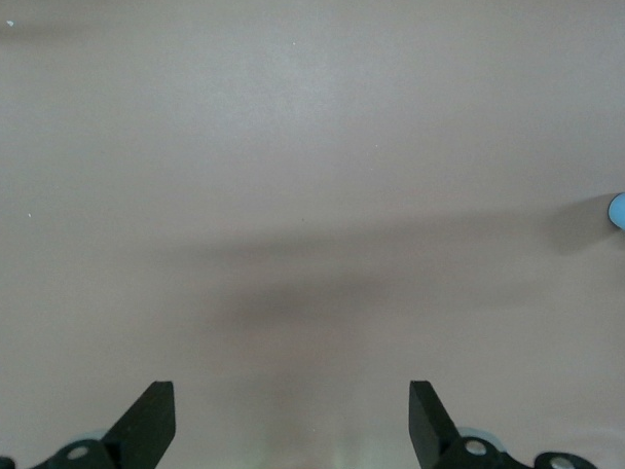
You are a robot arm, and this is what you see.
> What is the Euclidean distance between the surface at (478, 92) and the surface at (89, 353)? In inches, please.
27.4 inches
> Estimate depth: the surface at (389, 4). In inches, please.
20.3 inches
> Does this frame include the table? True or false?
True
